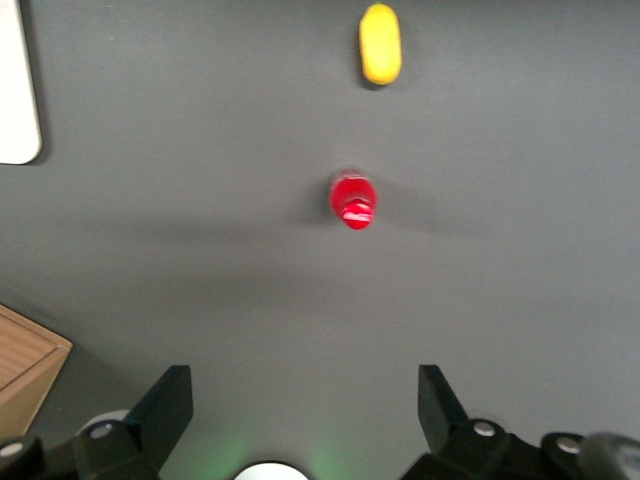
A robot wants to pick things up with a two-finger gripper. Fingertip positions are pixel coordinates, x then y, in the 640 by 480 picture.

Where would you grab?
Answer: [[317, 202], [392, 205]]

